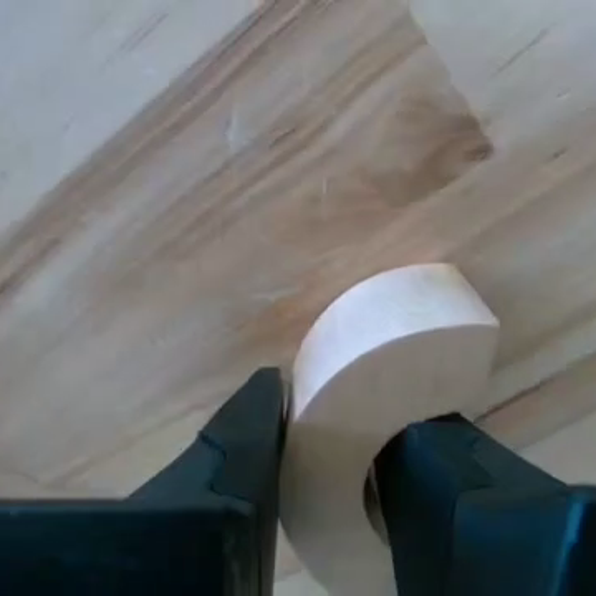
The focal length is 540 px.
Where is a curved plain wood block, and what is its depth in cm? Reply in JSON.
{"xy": [398, 348], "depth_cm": 8.0}
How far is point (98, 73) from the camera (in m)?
0.098
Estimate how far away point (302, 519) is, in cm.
9.1
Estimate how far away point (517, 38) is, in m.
0.090
